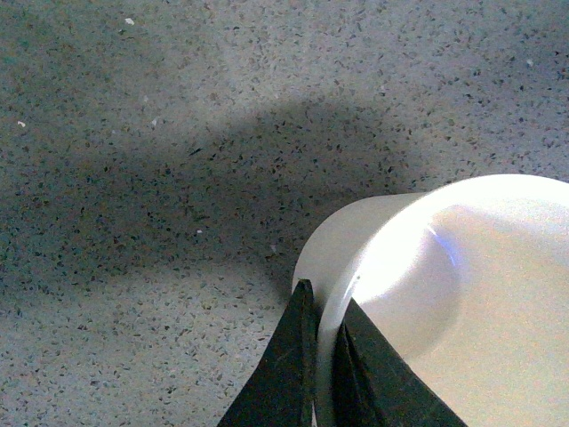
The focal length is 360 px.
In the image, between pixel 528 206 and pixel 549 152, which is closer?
pixel 528 206

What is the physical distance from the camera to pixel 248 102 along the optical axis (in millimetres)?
161

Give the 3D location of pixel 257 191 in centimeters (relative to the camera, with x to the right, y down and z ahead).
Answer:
(-1.2, -1.2, 16.1)

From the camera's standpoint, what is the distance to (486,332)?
0.14 meters

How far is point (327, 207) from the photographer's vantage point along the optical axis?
0.16m

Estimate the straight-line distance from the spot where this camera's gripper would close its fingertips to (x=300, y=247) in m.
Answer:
0.06

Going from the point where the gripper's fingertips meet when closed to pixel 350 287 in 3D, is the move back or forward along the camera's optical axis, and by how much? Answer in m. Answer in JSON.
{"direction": "back", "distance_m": 0.027}

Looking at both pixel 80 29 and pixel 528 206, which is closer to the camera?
pixel 528 206

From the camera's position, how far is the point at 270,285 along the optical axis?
16.2cm

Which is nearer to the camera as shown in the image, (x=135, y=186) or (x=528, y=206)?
(x=528, y=206)

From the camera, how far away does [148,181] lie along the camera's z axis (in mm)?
160

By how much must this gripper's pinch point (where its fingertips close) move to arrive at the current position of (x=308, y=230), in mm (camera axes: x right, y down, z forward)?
(2, -16, 61)

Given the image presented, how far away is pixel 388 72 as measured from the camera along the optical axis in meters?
0.16

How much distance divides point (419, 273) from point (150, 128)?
0.454 feet

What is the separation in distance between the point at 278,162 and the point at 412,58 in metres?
0.08

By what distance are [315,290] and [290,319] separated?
0.044 ft

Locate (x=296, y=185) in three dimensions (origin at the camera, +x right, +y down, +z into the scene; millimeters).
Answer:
(6, -15, 162)

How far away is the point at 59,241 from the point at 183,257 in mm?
57

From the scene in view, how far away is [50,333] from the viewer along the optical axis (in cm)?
16.1

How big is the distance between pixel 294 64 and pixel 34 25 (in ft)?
0.40

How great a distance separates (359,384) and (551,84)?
17.6 centimetres

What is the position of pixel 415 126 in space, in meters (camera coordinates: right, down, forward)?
(0.061, -0.042, 0.163)

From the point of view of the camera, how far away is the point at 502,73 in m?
0.16

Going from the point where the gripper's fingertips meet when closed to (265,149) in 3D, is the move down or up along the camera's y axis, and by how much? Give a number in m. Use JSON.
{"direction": "up", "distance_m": 0.053}

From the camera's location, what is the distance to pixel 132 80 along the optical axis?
0.16 m
